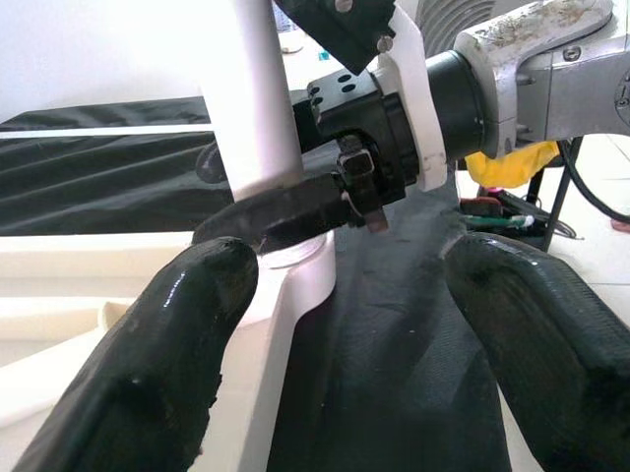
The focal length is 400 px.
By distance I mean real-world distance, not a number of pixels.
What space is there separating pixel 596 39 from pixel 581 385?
0.456ft

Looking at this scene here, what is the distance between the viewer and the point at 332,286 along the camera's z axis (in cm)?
23.8

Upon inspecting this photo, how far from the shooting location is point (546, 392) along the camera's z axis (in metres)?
0.06

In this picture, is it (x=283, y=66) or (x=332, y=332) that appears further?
(x=332, y=332)

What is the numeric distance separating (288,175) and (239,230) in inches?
1.36

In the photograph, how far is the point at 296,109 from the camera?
0.608 ft

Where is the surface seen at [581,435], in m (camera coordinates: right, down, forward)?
(0.040, 0.030, 0.059)

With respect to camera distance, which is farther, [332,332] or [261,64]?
[332,332]

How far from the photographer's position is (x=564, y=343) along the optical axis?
0.198ft

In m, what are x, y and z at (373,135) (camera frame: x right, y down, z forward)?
(0.023, -0.040, 0.161)

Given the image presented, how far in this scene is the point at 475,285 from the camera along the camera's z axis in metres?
0.09

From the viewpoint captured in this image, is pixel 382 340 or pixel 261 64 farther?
pixel 382 340

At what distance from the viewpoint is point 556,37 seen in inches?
5.67

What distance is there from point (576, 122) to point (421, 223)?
0.14 m

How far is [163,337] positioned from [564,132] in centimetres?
16.8

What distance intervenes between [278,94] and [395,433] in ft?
0.50

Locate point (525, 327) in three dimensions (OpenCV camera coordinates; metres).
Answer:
(0.036, 0.016, 0.069)

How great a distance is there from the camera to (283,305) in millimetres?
205

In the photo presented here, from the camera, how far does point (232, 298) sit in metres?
0.09

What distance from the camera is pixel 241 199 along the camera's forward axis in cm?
18.8

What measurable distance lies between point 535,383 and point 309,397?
14.0 centimetres
